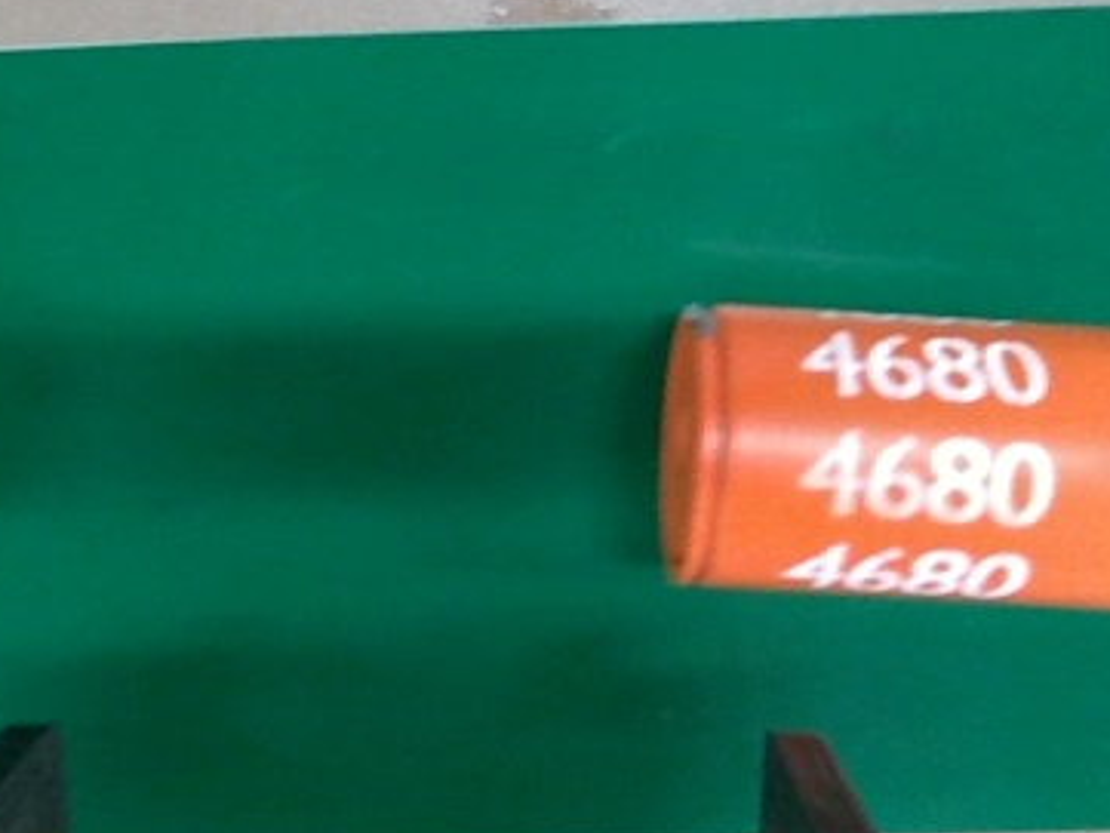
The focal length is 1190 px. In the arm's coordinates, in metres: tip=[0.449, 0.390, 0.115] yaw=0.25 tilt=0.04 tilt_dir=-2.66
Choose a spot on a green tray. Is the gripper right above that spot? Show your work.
Green tray: pixel (265, 441)
Going straight down, the gripper lands at: (452, 627)
Error right in the picture ≈ -0.032 m
Error up in the picture ≈ 0.035 m
Picture right, in the arm's axes = (cos(yaw), sin(yaw)) = (cos(0.25), sin(0.25)) = (0.969, 0.247)
Picture up, in the arm's axes = (-sin(yaw), cos(yaw)) = (-0.247, 0.969)
Move = error right × picture right + error up × picture up = -0.032 × (0.969, 0.247) + 0.035 × (-0.247, 0.969) = (-0.040, 0.026) m
Target = tip + move = (0.449, 0.390) + (-0.040, 0.026) = (0.409, 0.416) m
Distance to move = √((-0.040)² + 0.026²) = 0.048 m
Lined up (within 0.02 m)? 0.048 ≥ 0.02, so no
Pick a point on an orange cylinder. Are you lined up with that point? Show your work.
Orange cylinder: pixel (880, 456)
Going straight down, the gripper lands at: (452, 627)
Error right in the picture ≈ 0.065 m
Error up in the picture ≈ 0.040 m
Picture right, in the arm's axes = (cos(yaw), sin(yaw)) = (cos(0.25), sin(0.25)) = (0.969, 0.247)
Picture up, in the arm's axes = (-sin(yaw), cos(yaw)) = (-0.247, 0.969)
Move = error right × picture right + error up × picture up = 0.065 × (0.969, 0.247) + 0.040 × (-0.247, 0.969) = (0.053, 0.055) m
Target = tip + move = (0.449, 0.390) + (0.053, 0.055) = (0.502, 0.445) m
Distance to move = √(0.053² + 0.055²) = 0.076 m
Lined up (within 0.02 m)? 0.076 ≥ 0.02, so no
